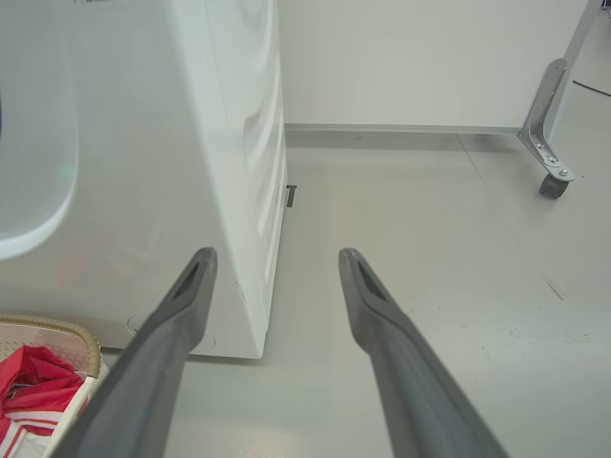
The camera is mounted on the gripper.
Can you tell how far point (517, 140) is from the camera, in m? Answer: 0.868 m
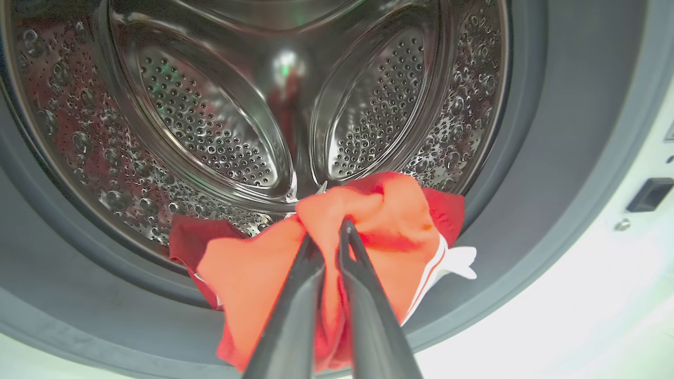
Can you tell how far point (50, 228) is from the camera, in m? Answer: 0.136 m
